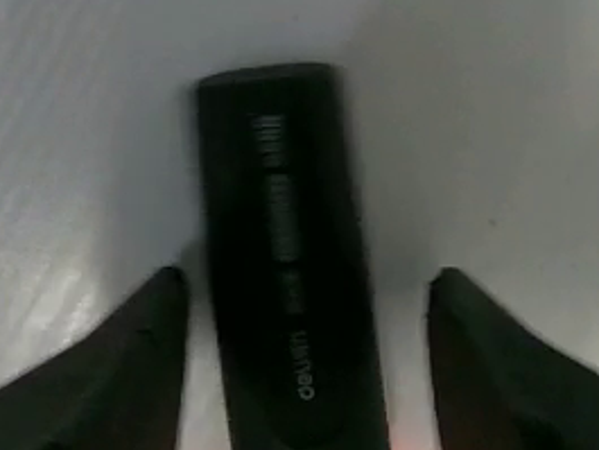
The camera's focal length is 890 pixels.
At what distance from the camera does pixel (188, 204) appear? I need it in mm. 147 millimetres
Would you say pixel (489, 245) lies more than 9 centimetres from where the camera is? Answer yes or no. yes
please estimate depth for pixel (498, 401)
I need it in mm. 94 millimetres
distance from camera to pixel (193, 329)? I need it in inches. 6.1 inches
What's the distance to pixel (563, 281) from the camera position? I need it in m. 0.156 metres
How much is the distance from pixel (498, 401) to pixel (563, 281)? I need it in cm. 6.7 centimetres
